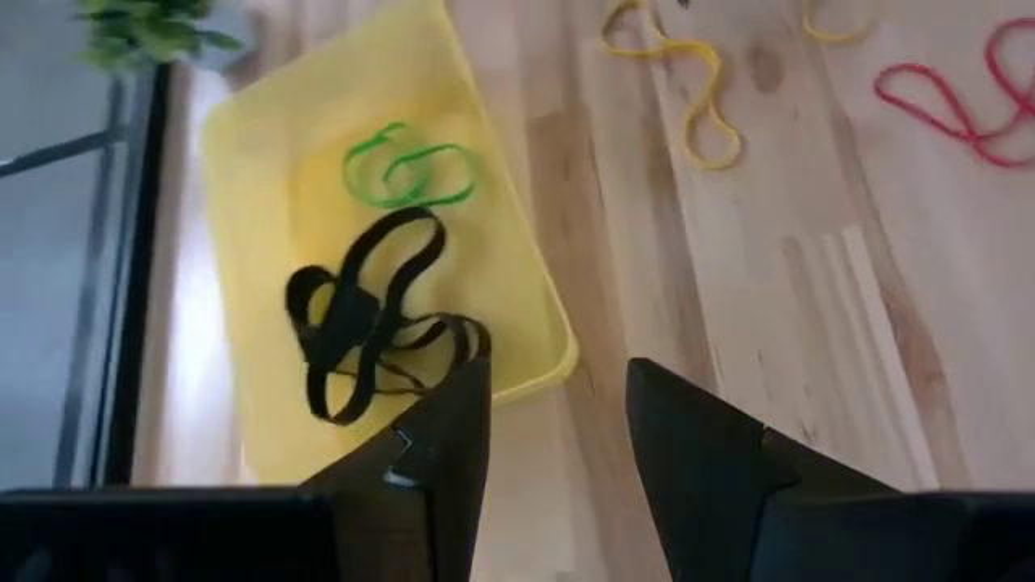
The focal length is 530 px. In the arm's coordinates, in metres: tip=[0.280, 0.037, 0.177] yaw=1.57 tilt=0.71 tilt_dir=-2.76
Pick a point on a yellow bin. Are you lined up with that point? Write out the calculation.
Yellow bin: pixel (385, 75)
Going straight down, the gripper lands at: (649, 430)
Error right in the image ≈ -0.160 m
Error up in the image ≈ 0.243 m
Image right, in the arm's axes = (cos(yaw), sin(yaw)) = (cos(1.57), sin(1.57)) = (0.001, 1.000)
Image up, in the arm's axes = (-sin(yaw), cos(yaw)) = (-1.000, 0.001)
Move = error right × image right + error up × image up = -0.160 × (0.001, 1.000) + 0.243 × (-1.000, 0.001) = (-0.243, -0.160) m
Goal = tip + move = (0.280, 0.037) + (-0.243, -0.160) = (0.037, -0.123) m
Length of the move = √((-0.243)² + (-0.160)²) = 0.291 m
Lined up (within 0.02 m)? 0.291 ≥ 0.02, so no
